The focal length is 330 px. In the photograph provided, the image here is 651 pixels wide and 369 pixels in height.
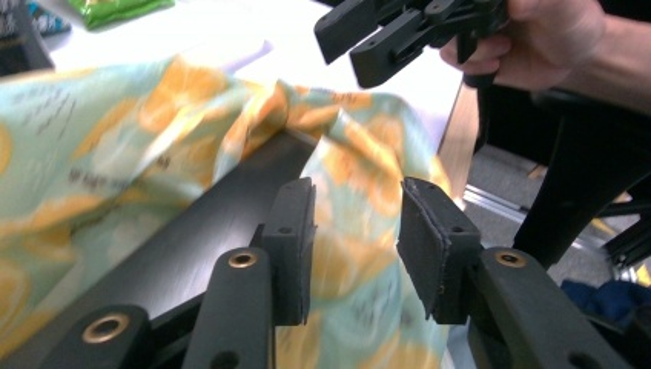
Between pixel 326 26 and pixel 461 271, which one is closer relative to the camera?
pixel 461 271

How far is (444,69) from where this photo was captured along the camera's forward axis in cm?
43.0

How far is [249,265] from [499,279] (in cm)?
4.9

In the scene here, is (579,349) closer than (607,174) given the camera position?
Yes

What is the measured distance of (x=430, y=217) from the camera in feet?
0.27

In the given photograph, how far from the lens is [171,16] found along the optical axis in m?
0.37

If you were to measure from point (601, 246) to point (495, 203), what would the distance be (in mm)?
401

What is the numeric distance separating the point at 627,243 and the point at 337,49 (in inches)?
57.98

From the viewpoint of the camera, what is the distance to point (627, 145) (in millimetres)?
333

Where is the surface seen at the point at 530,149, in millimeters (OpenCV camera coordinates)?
(793, -136, 1283)

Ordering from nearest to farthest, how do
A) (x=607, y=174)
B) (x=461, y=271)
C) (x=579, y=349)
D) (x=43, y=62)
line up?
(x=579, y=349), (x=461, y=271), (x=43, y=62), (x=607, y=174)

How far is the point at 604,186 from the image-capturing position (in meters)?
0.37

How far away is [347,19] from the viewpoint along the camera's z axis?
0.606 feet

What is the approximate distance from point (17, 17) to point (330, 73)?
0.836ft

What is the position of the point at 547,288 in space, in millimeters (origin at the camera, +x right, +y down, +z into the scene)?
(40, 19, 60)

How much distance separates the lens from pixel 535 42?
210 mm

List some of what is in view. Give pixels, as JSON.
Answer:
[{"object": "bag", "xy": [115, 168]}]

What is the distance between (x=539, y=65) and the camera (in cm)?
23.1
